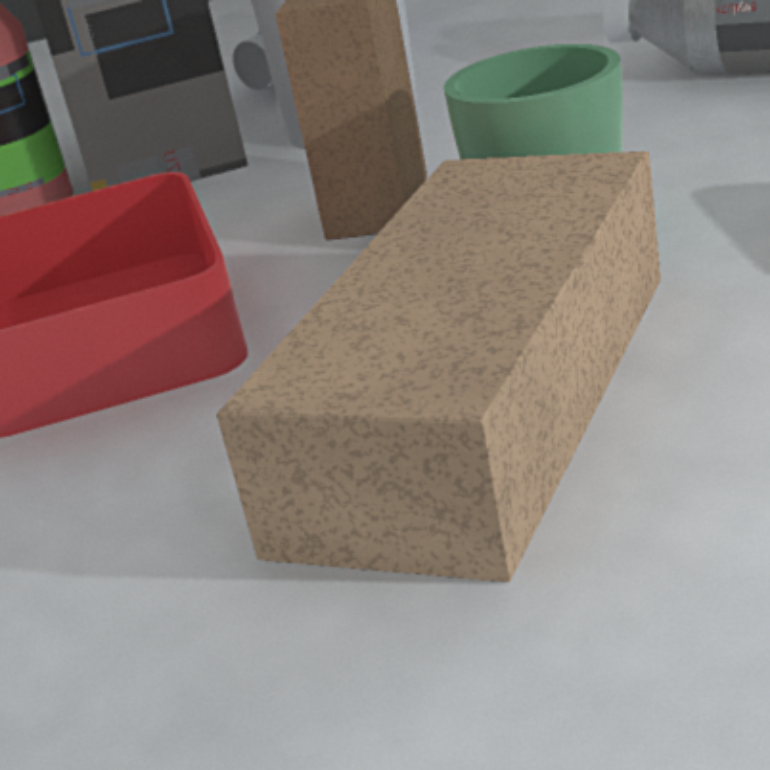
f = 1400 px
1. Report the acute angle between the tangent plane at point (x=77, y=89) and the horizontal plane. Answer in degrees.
90
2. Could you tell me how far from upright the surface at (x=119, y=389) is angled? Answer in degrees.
0
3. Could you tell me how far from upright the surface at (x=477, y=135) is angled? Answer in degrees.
4
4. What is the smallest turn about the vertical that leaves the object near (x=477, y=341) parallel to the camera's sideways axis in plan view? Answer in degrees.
68
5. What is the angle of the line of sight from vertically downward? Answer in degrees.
63
